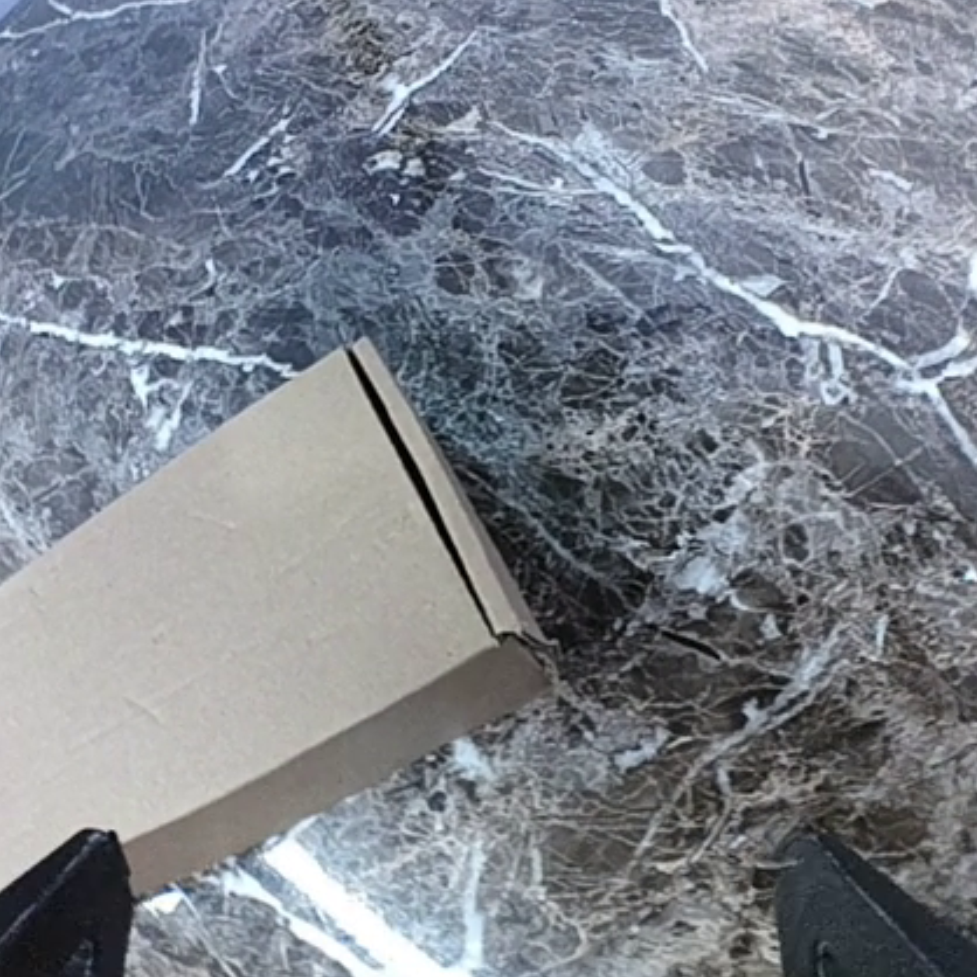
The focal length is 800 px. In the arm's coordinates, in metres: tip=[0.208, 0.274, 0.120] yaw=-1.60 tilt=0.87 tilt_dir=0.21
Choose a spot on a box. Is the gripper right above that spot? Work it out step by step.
Box: pixel (293, 615)
Going straight down, the gripper lands at: (578, 841)
Offset right in the picture: about -0.058 m
Offset up in the picture: about 0.054 m
Picture right, in the arm's axes = (cos(yaw), sin(yaw)) = (cos(-1.60), sin(-1.60)) = (-0.029, -1.000)
Picture up, in the arm's axes = (-sin(yaw), cos(yaw)) = (1.000, -0.029)
Move = offset right * picture right + offset up * picture up = -0.058 * (-0.029, -1.000) + 0.054 * (1.000, -0.029) = (0.056, 0.056) m
Target = tip + move = (0.208, 0.274) + (0.056, 0.056) = (0.264, 0.330) m
Distance to move = sqrt(0.056^2 + 0.056^2) = 0.079 m
Lined up (within 0.02 m)? 0.079 >= 0.02, so no
